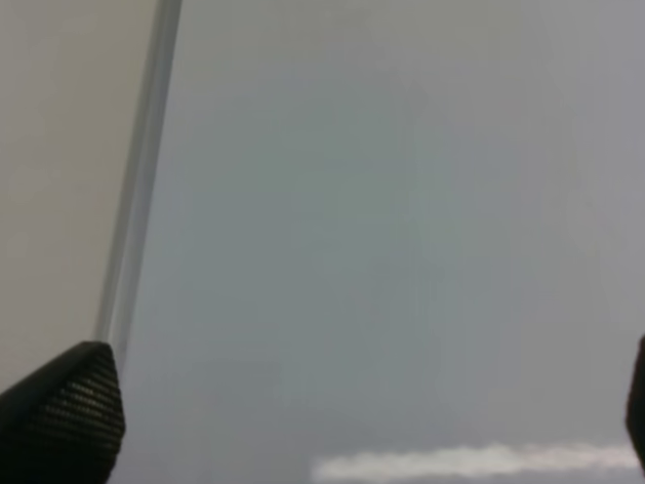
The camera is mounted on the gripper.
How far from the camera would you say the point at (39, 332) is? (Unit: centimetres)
46.7 centimeters

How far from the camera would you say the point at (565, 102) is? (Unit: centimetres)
47.1 centimeters

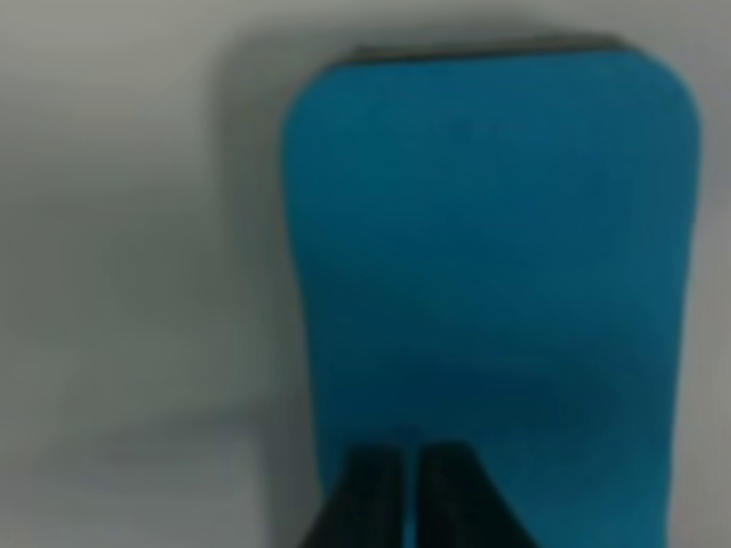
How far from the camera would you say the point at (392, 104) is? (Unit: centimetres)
10.1 centimeters

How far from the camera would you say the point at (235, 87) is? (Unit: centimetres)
11.5 centimeters

